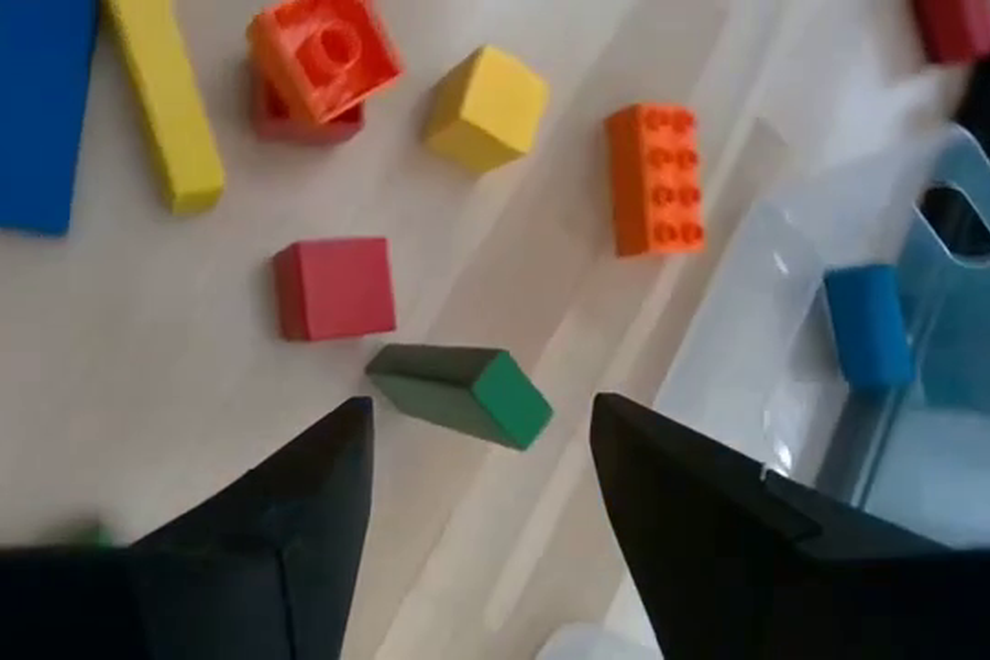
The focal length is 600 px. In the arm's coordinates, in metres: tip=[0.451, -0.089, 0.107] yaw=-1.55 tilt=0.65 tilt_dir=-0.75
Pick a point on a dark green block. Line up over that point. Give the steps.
Dark green block: pixel (464, 396)
Going straight down, the gripper lands at: (306, 410)
Error right in the picture ≈ 0.021 m
Error up in the picture ≈ 0.006 m
Picture right, in the arm's axes = (cos(yaw), sin(yaw)) = (cos(-1.55), sin(-1.55)) = (0.021, -1.000)
Picture up, in the arm's axes = (-sin(yaw), cos(yaw)) = (1.000, 0.021)
Move = error right · picture right + error up · picture up = 0.021 · (0.021, -1.000) + 0.006 · (1.000, 0.021) = (0.006, -0.021) m
Goal = tip + move = (0.451, -0.089) + (0.006, -0.021) = (0.457, -0.110) m
Distance to move = √(0.006² + (-0.021)²) = 0.022 m
Lined up before the move (within 0.02 m)? 0.022 ≥ 0.02, so no
